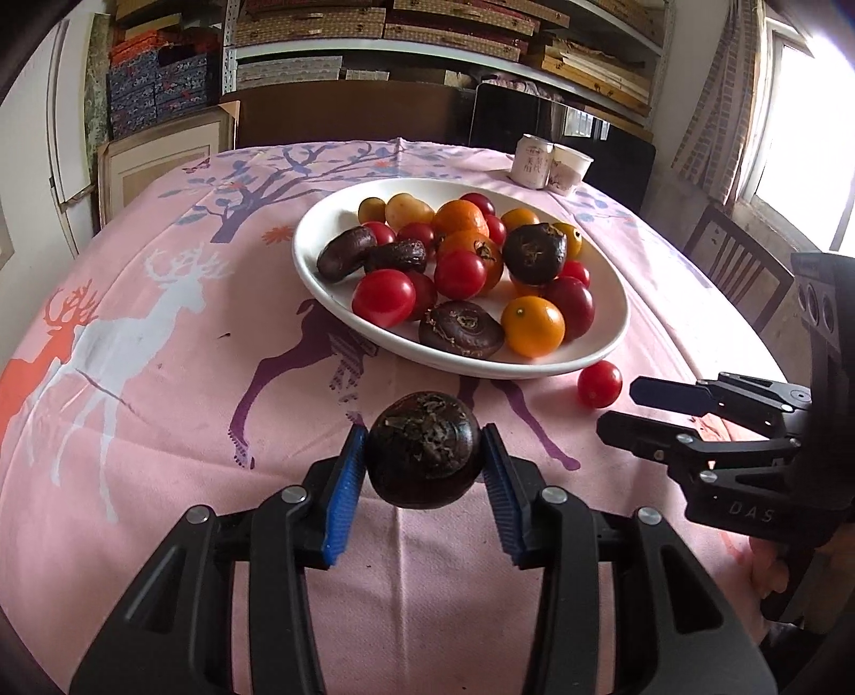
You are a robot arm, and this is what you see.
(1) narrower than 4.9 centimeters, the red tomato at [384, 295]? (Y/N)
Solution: Y
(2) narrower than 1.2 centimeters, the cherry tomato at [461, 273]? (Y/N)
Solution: N
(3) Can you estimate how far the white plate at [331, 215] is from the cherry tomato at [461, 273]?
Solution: About 13.8 centimeters
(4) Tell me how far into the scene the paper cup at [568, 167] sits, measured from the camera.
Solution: About 45.9 centimeters
